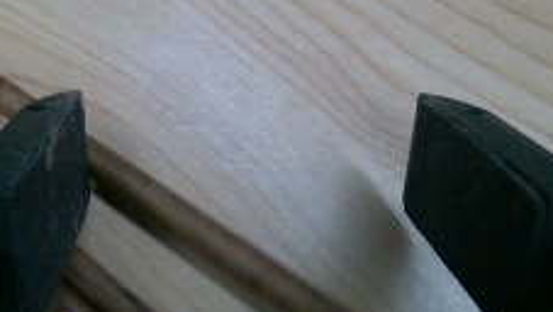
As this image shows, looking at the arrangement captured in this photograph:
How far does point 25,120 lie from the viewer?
0.249 feet

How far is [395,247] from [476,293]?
0.029 metres

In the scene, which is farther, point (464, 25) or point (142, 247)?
point (464, 25)

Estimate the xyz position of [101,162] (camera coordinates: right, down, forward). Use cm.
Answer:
(-3.7, 0.1, 10.7)

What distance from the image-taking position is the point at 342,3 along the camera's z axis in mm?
134

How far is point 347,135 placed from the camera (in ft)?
0.393

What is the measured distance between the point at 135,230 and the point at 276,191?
3.0 cm

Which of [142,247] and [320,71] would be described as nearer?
[142,247]

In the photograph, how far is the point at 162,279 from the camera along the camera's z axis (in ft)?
0.329

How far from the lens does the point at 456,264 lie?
8.6 centimetres

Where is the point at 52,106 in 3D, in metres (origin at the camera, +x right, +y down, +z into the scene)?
(-0.036, -0.008, 0.081)

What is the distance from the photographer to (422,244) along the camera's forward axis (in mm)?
113

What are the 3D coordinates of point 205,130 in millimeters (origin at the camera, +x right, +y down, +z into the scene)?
(-16, -6, 114)

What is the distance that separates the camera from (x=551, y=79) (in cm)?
13.6

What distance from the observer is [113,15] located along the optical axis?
121 mm

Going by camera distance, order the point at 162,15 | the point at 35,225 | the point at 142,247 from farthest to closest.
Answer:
the point at 162,15 > the point at 142,247 > the point at 35,225

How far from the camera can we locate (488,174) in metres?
0.078

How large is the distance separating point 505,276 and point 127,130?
0.242 ft

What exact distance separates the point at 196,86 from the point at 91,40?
0.089 feet

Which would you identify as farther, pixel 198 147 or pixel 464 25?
pixel 464 25

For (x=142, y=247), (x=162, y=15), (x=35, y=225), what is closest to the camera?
(x=35, y=225)

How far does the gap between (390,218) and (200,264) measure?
40 mm

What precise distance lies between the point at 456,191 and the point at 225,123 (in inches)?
1.97
